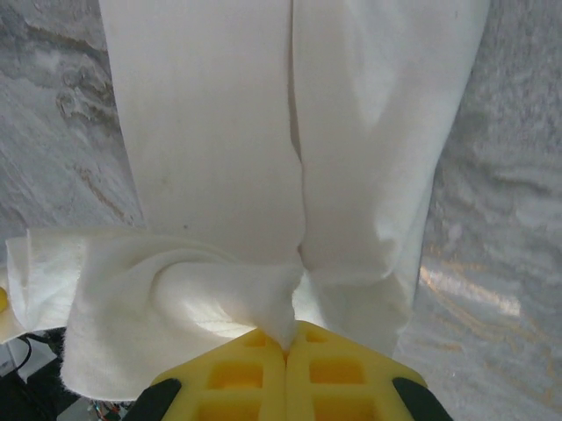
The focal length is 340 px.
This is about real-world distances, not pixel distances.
**Can you estimate how far point (270, 377) is from point (392, 330)?**
approx. 15.6 cm

**How far away from the viewer does point (279, 316) sit?**
approx. 8.4 cm

**Can you tell how far point (415, 74) is from the camera?**
approx. 14.7 cm

**Quick one: depth of point (392, 330)?**
approx. 20.1 cm

